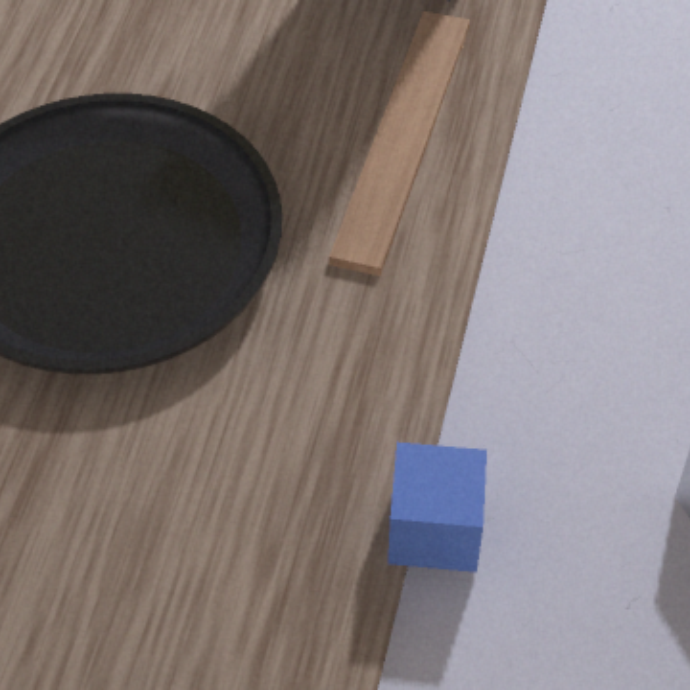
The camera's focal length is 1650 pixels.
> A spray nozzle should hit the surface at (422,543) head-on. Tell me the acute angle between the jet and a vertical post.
Around 90 deg.
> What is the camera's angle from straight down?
Around 37 deg.
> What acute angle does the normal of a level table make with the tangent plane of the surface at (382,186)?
Around 90 deg.
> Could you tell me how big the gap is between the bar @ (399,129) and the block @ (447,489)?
Around 0.10 metres.
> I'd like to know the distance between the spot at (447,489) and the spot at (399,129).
Around 0.19 metres.
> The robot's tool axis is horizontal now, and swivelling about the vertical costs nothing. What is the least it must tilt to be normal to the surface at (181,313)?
Around 90 deg.
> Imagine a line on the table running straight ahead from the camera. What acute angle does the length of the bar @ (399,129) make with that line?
Around 16 deg.
